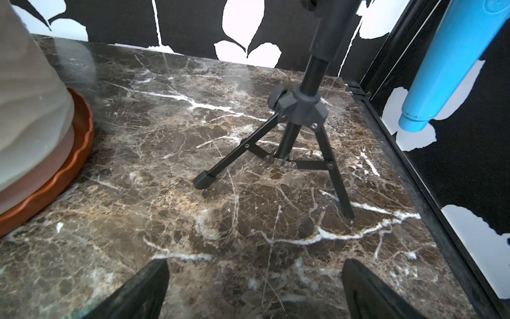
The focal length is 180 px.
To point the jaws dead-on at the small black tripod near (298,108), how much should they move horizontally and vertically in the gripper's frame?
Answer:
3.6 centimetres right / 6.1 centimetres up
Give the up/down error between the gripper's forward axis and the blue toy microphone near (449,55), measured in the wrist camera view.
Answer:
9.6 centimetres up
Give me the side offset to the blue toy microphone near (449,55), measured from the fingertips.
Answer:
15.2 centimetres right
